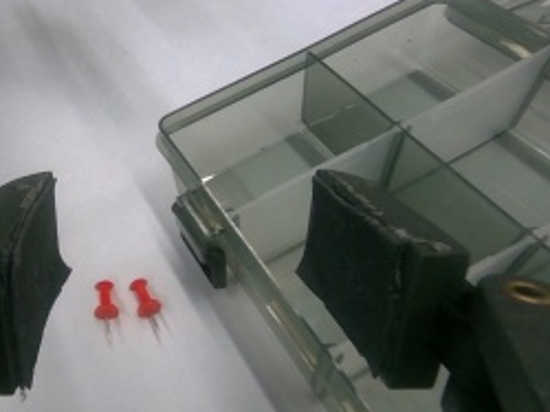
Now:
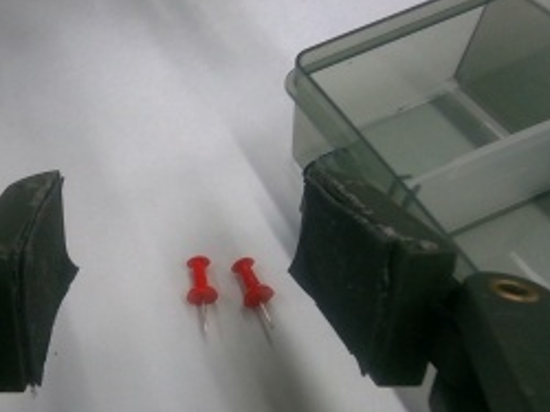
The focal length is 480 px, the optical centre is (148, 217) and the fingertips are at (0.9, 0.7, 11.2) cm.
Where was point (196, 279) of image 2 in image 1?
[102, 298]
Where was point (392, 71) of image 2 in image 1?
[259, 117]
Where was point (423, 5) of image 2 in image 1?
[258, 72]
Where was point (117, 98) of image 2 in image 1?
[41, 153]
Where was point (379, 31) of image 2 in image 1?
[227, 94]
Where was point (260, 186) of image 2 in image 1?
[155, 219]
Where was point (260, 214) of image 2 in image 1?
[154, 243]
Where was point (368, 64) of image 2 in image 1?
[232, 116]
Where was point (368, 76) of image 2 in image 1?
[236, 123]
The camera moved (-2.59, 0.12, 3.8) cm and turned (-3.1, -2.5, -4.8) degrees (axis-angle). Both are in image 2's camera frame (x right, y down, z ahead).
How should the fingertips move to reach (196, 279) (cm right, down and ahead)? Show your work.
Match in image 1: (102, 298)
Lens distortion: small
Without the rotation = (102, 298) rotated by (3.1, 2.5, 4.8) degrees = (118, 268)
Parallax in x = 118 - 196 = -78 px
Pixels from centre = 118 - 148 = -30 px
Depth = (focal length * move right - pixels from centre * move ahead) / parallax = (480 * (-2.59) - (-30) * 3.8) / (-78) = (-1243.2 - (-114)) / (-78) = -1129.2 / (-78) = 14.5 cm
Right of the camera = (x - centre x) * depth / focal length = (196 - 148) * 14.5 / 480 = 1.4 cm
Down from the camera = (y - centre y) * depth / focal length = (279 - 217) * 14.5 / 480 = 1.9 cm
Offset = (right, down, depth) - fingertips = (1.4, 1.9, 14.5) - (0.9, 0.7, 11.2) = (0.5, 1.2, 3.3) cm
Is that point where the fingertips would close? no
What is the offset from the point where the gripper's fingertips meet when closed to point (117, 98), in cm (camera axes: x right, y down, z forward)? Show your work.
Match in image 1: (41, 153)
Lens distortion: small
Without the rotation = (41, 153) rotated by (3.1, 2.5, 4.8) degrees = (69, 119)
Parallax in x = 69 - 117 = -48 px
Pixels from centre = 69 - 148 = -79 px
Depth = (focal length * move right - pixels from centre * move ahead) / parallax = (480 * (-2.59) - (-79) * 3.8) / (-48) = (-1243.2 - (-300.2)) / (-48) = -943 / (-48) = 19.6 cm
Right of the camera = (x - centre x) * depth / focal length = (117 - 148) * 19.6 / 480 = -1.3 cm
Down from the camera = (y - centre y) * depth / focal length = (98 - 217) * 19.6 / 480 = -4.9 cm
Offset = (right, down, depth) - fingertips = (-1.3, -4.9, 19.6) - (0.9, 0.7, 11.2) = (-2.2, -5.6, 8.4) cm
Is that point where the fingertips would close? no
